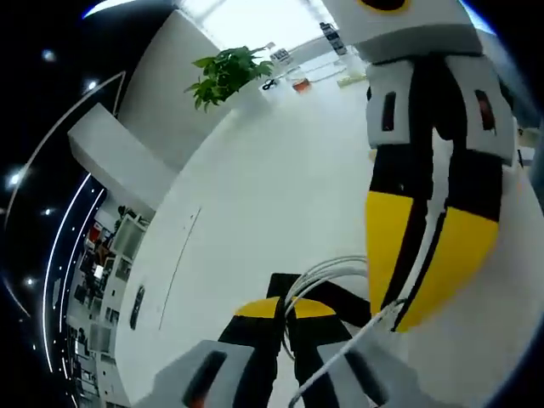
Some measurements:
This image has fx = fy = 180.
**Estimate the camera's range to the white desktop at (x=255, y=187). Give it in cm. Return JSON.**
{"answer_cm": 29.2}

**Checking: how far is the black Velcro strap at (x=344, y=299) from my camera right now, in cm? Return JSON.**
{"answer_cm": 11.3}

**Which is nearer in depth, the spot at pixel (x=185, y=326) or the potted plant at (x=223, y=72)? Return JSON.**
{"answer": "spot at pixel (x=185, y=326)"}

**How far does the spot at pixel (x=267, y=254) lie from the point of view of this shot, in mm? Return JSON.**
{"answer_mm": 195}

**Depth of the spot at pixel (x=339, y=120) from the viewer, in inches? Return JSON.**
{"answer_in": 10.7}

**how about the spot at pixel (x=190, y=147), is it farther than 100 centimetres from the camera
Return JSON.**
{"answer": true}

